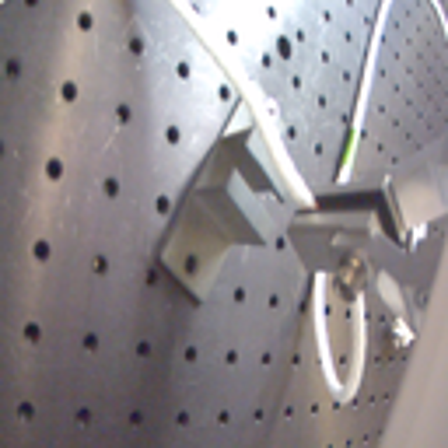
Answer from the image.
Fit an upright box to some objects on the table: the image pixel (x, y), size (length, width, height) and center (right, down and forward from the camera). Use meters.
- gray metal bracket: [222, 208], [0.070, 0.029, 0.028], [0.004, -0.008, 0.164] m

